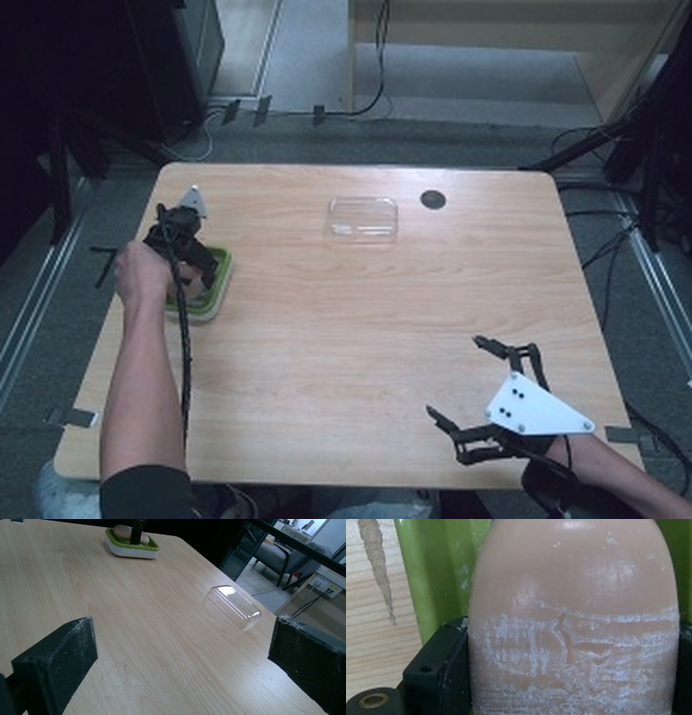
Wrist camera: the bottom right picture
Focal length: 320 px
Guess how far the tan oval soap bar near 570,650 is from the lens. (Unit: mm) Approx. 68 mm
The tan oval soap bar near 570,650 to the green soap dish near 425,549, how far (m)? Approx. 0.058 m
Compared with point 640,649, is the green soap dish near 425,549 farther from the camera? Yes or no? Yes
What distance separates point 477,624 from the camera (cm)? Approx. 7.4 cm
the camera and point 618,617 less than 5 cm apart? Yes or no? No
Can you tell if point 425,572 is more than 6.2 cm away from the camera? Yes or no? Yes
